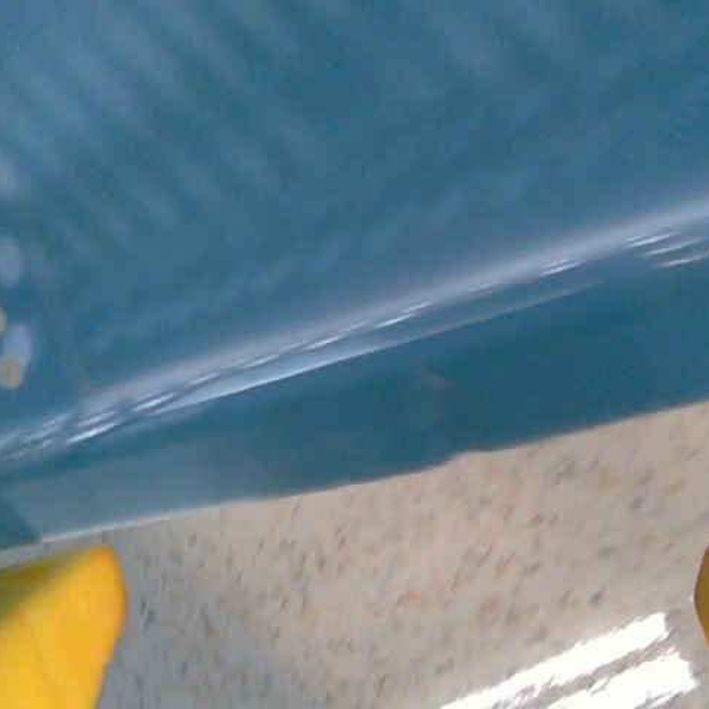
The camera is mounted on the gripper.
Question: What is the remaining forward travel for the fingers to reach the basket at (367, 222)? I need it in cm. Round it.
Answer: Something like 8 centimeters.

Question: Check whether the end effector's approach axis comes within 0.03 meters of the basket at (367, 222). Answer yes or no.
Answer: No

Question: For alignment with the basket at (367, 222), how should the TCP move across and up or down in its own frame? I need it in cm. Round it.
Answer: Shift 1 centimeter to the left and 4 centimeters up.

